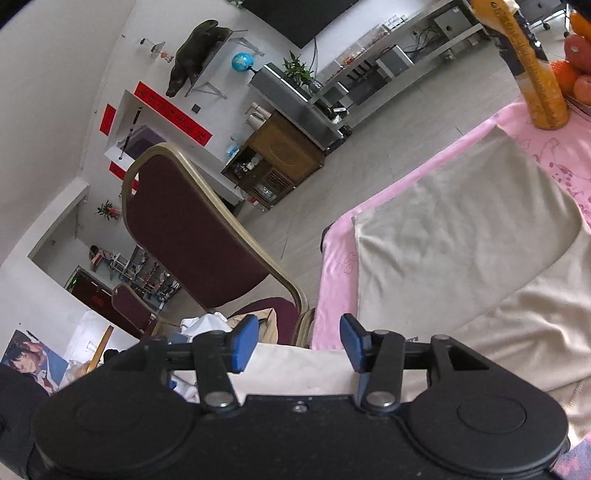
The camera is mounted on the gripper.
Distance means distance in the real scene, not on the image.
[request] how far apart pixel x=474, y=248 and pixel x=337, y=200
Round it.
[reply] Roughly 142 centimeters.
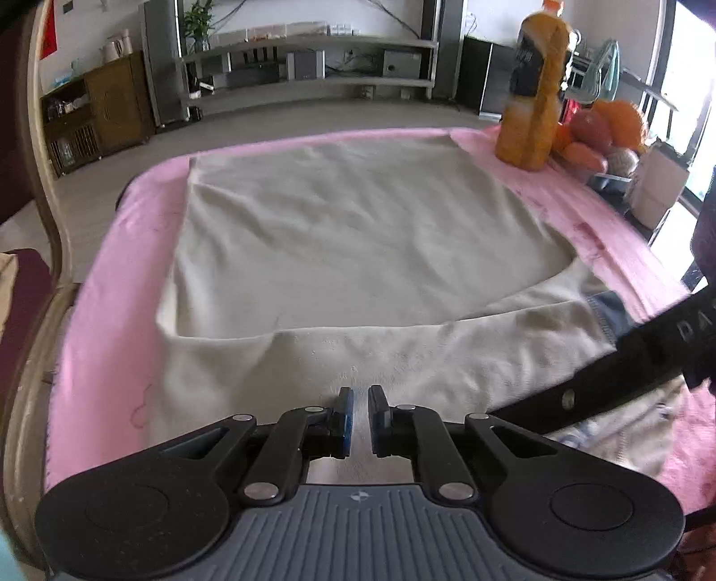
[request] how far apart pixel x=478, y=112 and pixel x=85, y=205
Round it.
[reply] Roughly 242 centimeters.
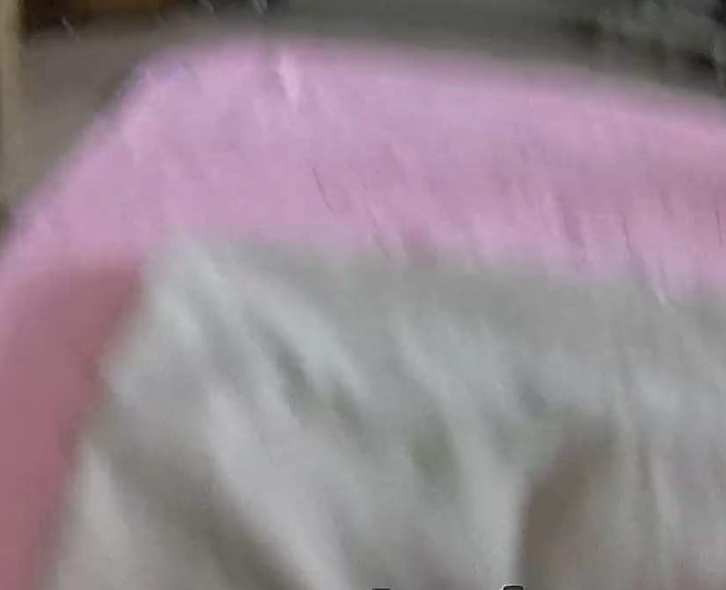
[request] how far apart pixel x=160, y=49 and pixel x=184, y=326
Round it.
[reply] Roughly 185 centimeters.
